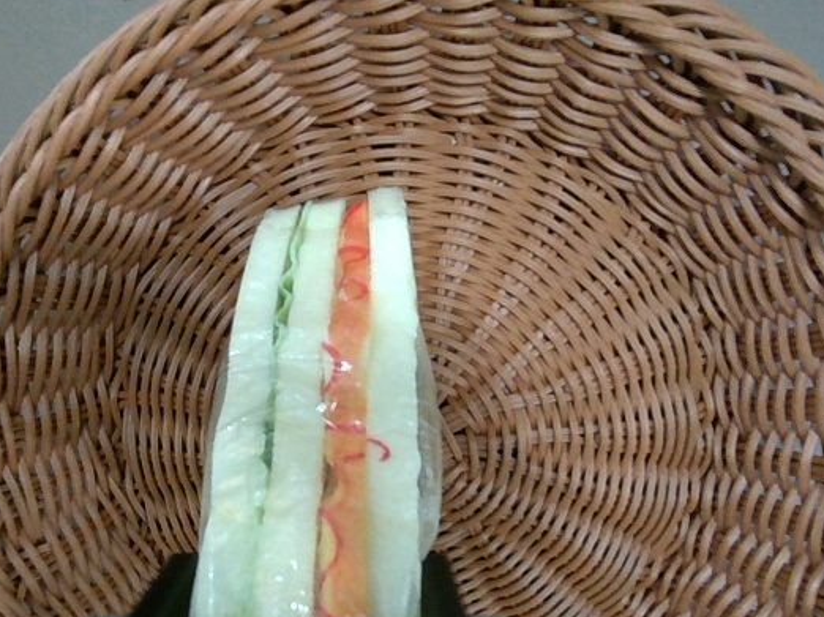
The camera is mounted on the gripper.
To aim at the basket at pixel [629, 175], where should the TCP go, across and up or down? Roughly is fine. Adjust 10 centimetres to the right and 11 centimetres up.
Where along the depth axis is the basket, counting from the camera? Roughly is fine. About 19 centimetres.
